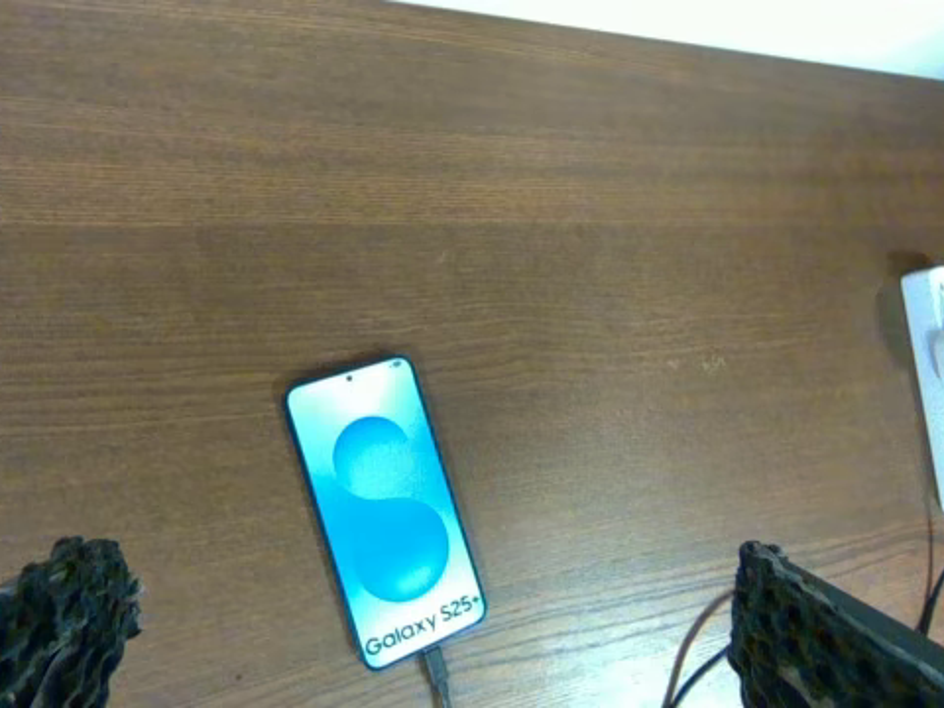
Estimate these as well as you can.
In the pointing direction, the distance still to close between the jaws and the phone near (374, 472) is 8.5 inches.
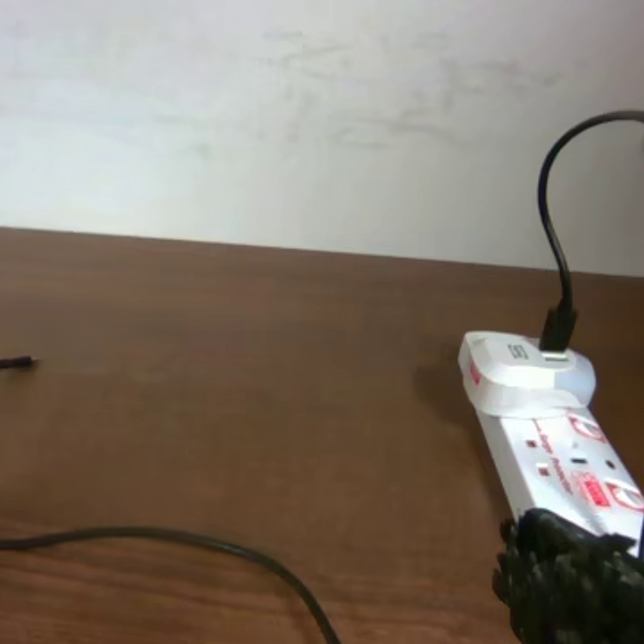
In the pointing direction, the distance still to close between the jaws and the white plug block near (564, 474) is 7.0 inches.
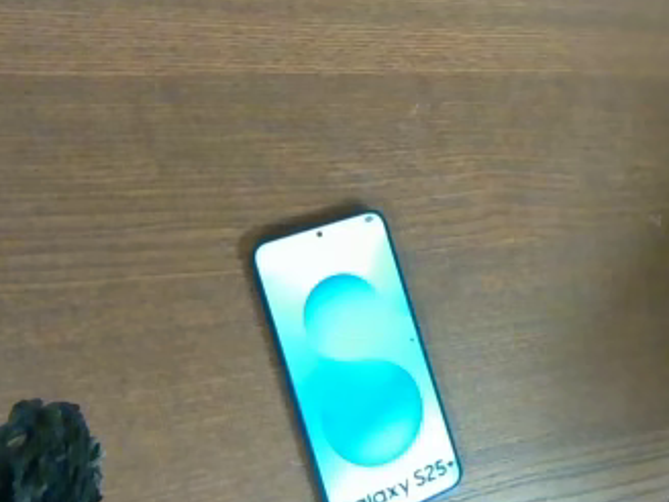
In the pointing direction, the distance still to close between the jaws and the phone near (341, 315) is 8.6 inches.
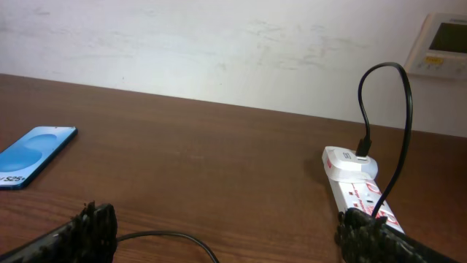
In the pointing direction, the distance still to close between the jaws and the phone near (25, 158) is 9.1 inches.
